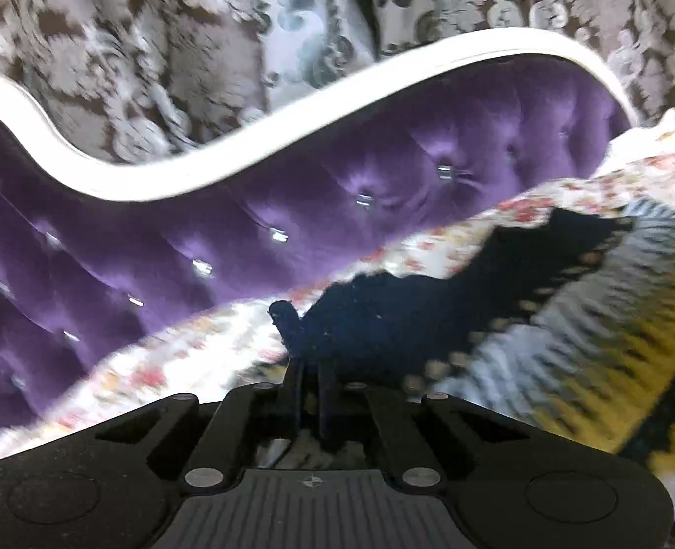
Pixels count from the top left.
**Question:** Say the depth of the surface at (x=23, y=131). No need to be exact.
**Answer:** 12 inches.

**Question:** Say the depth of the surface at (x=595, y=227). No need to be exact.
**Answer:** 9 inches.

**Question:** Say the depth of the surface at (x=204, y=202). No need to be exact.
**Answer:** 14 inches.

**Question:** Say the depth of the surface at (x=44, y=360). No need to be exact.
**Answer:** 13 inches.

**Question:** Say the depth of the surface at (x=602, y=201). No need to be exact.
**Answer:** 12 inches.

**Question:** Say the depth of the surface at (x=493, y=126). No need to be exact.
**Answer:** 14 inches.

